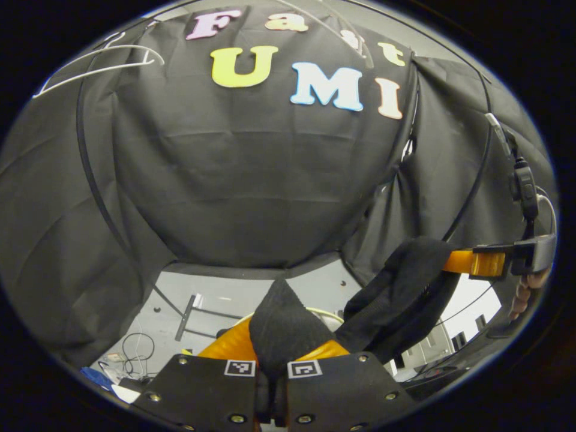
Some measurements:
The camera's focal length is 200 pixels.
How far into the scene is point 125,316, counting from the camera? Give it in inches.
22.7 inches.
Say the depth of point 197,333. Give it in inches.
26.7 inches.
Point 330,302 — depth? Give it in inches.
37.6 inches.
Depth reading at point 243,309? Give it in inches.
34.6 inches.
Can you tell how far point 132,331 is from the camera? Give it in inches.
21.7 inches.
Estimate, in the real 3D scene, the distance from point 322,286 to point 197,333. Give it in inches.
29.5 inches.
